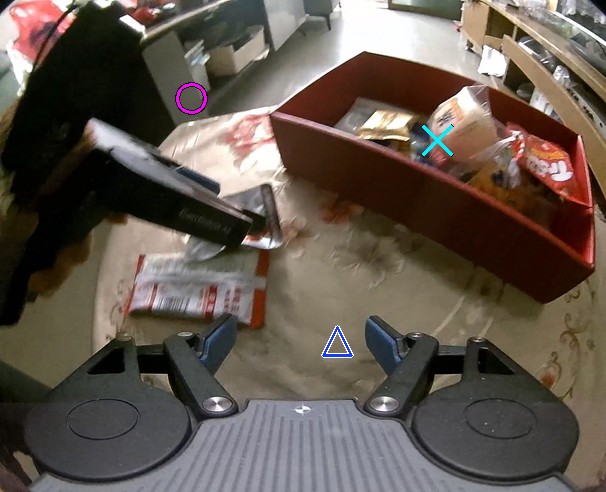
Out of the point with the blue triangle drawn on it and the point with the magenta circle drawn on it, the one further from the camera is the point with the magenta circle drawn on it.
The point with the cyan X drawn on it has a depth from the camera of 21.0 centimeters.
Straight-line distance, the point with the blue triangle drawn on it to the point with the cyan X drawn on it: 18.5 centimeters.
